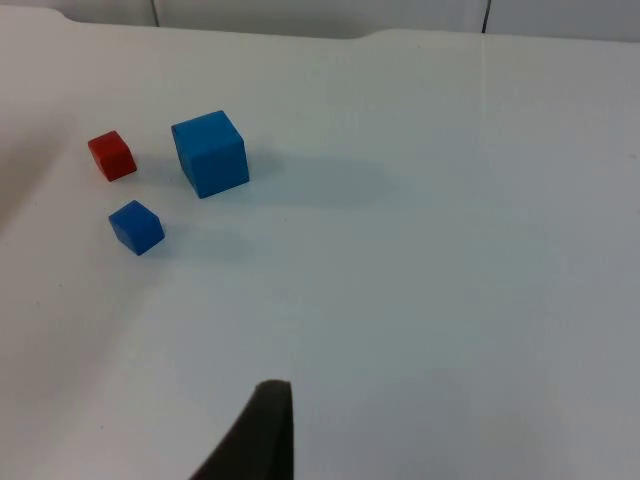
Looking at the picture, what's the actual width of the block at pixel [110, 150]?
3 cm or so.
